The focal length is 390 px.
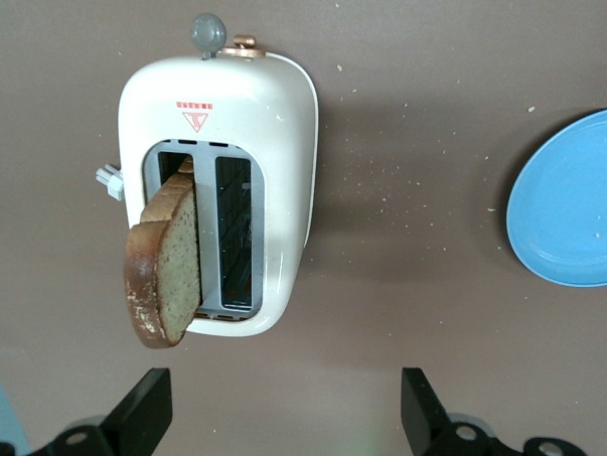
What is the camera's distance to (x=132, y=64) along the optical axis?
0.40 m

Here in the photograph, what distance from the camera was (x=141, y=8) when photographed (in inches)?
14.96

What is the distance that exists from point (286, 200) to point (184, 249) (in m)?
0.08

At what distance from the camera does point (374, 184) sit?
16.93 inches

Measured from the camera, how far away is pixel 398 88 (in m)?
0.39

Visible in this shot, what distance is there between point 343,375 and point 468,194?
0.30 meters

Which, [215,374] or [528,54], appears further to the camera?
[215,374]

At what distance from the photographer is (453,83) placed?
0.38 metres

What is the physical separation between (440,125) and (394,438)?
0.48 meters

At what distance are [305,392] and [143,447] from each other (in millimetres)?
479

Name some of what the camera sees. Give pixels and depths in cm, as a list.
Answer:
- slice (168,260): 24.6 cm

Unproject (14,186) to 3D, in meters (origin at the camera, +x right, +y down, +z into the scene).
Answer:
(-0.350, -0.050, 0.476)

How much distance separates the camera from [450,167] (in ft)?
1.36

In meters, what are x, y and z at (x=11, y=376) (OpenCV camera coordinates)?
(-0.461, 0.236, 0.622)

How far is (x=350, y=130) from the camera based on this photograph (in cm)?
40.8

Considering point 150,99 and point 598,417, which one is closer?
point 150,99

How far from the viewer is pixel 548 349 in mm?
499

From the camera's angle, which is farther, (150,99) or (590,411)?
(590,411)
